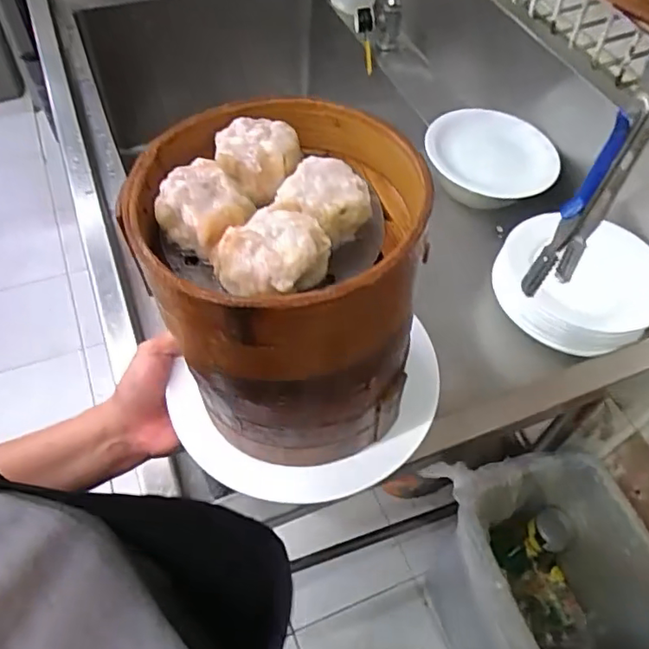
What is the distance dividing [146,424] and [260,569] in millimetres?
145

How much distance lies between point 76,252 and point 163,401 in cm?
148.0

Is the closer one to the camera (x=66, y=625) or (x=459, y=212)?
(x=66, y=625)

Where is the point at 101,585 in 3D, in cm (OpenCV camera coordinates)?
(-10.5, 12.3, 27.0)

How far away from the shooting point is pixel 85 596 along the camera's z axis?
0.25 meters

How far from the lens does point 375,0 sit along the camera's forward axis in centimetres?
107.4

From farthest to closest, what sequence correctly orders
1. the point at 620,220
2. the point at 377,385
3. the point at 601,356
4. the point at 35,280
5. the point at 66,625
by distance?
the point at 35,280 > the point at 620,220 > the point at 601,356 > the point at 377,385 > the point at 66,625

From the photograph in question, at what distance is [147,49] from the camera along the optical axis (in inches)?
51.81

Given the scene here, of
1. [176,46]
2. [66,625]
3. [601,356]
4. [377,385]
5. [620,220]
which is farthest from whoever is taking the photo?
[176,46]

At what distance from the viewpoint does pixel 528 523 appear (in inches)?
43.19

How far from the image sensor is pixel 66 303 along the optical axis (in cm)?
169.1

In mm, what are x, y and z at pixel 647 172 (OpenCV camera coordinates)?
(407, -191, 719)

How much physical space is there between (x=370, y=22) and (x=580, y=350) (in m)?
0.69

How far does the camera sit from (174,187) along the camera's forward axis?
0.881ft

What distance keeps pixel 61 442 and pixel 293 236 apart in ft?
0.84

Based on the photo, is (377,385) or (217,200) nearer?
(217,200)

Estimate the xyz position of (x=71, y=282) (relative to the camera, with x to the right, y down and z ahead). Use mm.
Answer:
(-750, -124, 1690)

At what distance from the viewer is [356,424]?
0.35m

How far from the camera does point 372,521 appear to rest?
4.341 ft

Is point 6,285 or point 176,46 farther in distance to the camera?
point 6,285

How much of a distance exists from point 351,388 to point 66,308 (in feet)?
5.23

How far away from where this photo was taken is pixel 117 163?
0.86 meters

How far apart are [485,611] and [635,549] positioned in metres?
0.28
